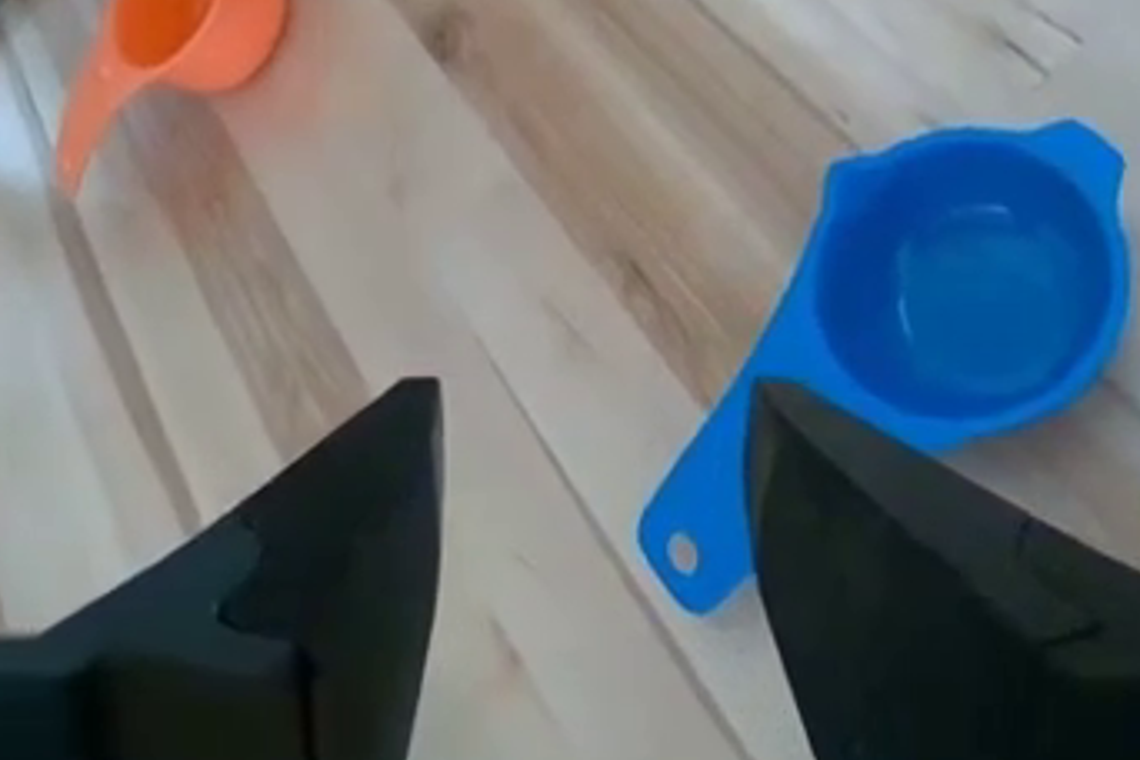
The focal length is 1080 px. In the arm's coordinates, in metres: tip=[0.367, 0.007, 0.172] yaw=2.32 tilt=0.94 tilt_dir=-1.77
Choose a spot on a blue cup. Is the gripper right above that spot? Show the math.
Blue cup: pixel (945, 321)
Going straight down, the gripper lands at: (1040, 554)
Gap right in the picture ≈ -0.011 m
Gap up in the picture ≈ 0.054 m
Picture right, in the arm's axes = (cos(yaw), sin(yaw)) = (cos(2.32), sin(2.32)) = (-0.681, 0.732)
Picture up, in the arm's axes = (-sin(yaw), cos(yaw)) = (-0.732, -0.681)
Move = gap right × picture right + gap up × picture up = -0.011 × (-0.681, 0.732) + 0.054 × (-0.732, -0.681) = (-0.032, -0.045) m
Goal = tip + move = (0.367, 0.007) + (-0.032, -0.045) = (0.335, -0.038) m
Length of the move = √((-0.032)² + (-0.045)²) = 0.055 m
Lined up (within 0.02 m)? 0.055 ≥ 0.02, so no
